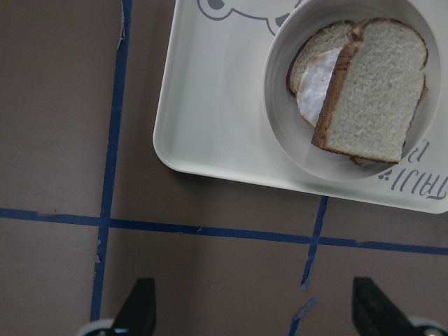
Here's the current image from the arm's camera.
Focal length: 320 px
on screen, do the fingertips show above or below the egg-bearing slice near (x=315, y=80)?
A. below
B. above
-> A
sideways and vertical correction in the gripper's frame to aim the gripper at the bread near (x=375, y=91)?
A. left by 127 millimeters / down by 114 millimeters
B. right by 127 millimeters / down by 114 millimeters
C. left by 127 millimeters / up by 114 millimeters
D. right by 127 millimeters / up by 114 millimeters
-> D
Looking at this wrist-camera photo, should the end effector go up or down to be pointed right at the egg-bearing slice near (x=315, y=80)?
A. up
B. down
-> A
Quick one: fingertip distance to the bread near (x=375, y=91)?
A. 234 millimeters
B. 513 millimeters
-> A
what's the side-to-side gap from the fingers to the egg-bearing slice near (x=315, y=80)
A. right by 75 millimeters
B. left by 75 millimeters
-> A
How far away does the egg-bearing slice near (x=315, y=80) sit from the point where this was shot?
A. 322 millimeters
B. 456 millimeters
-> A
